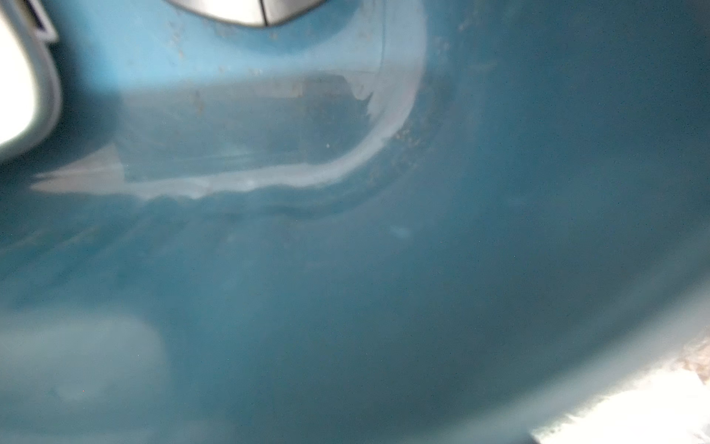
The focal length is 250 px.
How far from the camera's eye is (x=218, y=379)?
0.046m

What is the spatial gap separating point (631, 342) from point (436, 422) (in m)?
0.026

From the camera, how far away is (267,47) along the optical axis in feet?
0.188

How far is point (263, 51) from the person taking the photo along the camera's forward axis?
0.058 metres

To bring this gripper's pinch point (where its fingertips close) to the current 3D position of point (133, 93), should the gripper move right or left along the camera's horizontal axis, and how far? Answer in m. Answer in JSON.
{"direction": "left", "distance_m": 0.050}

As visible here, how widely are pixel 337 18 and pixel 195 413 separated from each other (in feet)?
0.254

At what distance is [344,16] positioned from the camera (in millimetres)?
56

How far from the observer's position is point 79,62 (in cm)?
5.6

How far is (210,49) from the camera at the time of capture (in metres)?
0.057

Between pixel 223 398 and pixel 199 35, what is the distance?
0.070 meters

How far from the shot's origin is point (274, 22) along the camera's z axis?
0.050 meters

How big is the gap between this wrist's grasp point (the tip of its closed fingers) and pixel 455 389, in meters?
0.061

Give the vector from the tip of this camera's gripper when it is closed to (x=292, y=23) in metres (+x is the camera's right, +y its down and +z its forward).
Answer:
(-0.011, -0.091, -0.040)

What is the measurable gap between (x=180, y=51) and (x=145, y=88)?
0.012 meters

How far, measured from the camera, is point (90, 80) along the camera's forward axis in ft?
0.189

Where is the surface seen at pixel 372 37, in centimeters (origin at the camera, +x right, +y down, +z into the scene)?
(0.8, -4.0, 5.8)

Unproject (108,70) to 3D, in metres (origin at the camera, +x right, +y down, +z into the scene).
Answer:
(-0.053, -0.032, 0.057)

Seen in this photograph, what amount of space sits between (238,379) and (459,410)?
38 millimetres

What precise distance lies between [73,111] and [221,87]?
0.036 meters

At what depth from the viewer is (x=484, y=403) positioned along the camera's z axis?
32 millimetres

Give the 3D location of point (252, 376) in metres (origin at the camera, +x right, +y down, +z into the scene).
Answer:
(-0.016, 0.027, 0.046)
